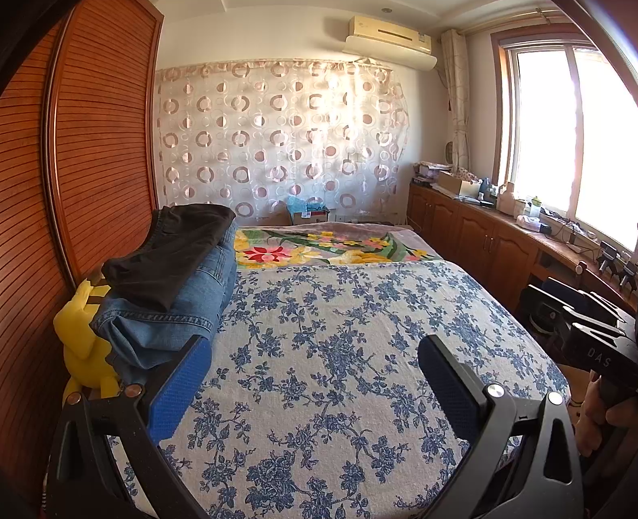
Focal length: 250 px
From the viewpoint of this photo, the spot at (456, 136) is 179 centimeters away.
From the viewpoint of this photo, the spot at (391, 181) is 218 centimeters away.
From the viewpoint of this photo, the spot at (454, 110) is 171 centimeters away.
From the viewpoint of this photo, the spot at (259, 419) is 22 centimeters away.
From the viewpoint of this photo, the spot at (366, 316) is 39 centimeters away.
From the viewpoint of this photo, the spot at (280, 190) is 207 centimeters away.
